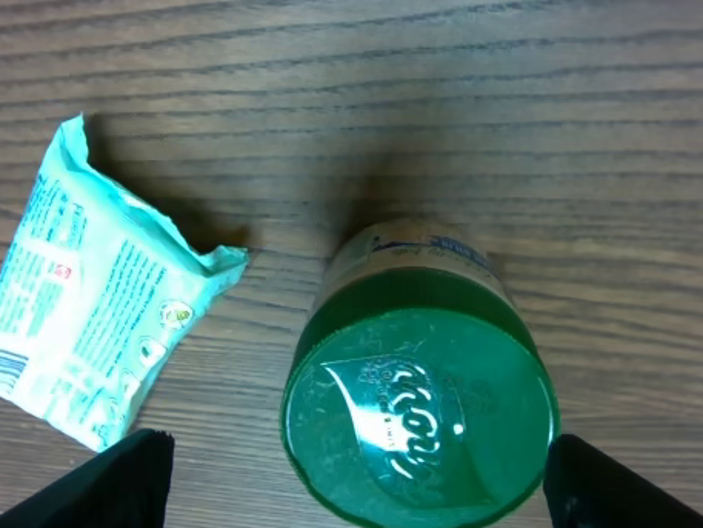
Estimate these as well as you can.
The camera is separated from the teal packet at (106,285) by 0.175m.
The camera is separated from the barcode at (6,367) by 0.197m.
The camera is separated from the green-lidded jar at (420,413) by 0.109m.
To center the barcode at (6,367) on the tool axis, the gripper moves 0.141m left and 0.044m down.
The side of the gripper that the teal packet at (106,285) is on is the left.
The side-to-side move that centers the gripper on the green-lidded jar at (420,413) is 0.013m right.
